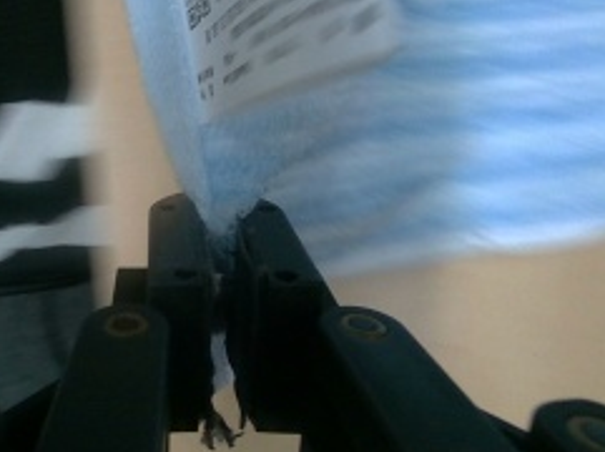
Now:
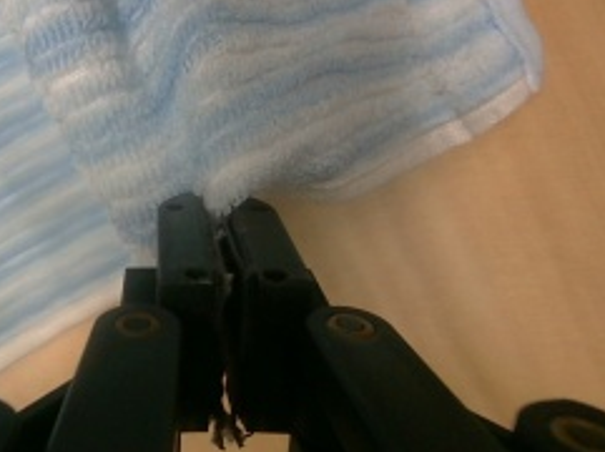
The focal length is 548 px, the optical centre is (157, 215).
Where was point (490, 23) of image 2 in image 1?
out of view
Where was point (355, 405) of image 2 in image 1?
on the gripper
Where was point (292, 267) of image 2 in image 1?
on the gripper
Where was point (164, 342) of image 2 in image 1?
on the gripper
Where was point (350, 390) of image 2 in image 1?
on the gripper
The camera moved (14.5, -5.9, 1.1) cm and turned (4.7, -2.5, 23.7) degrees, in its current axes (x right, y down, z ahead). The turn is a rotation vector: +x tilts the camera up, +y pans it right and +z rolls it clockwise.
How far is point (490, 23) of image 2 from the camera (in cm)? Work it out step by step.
Same point in image 1: out of view, so can't triangulate
Depth ≈ 17.2 cm
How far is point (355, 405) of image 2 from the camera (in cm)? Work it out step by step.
Same point in image 1: it moves with the camera, so can't triangulate
Depth ≈ 6.1 cm
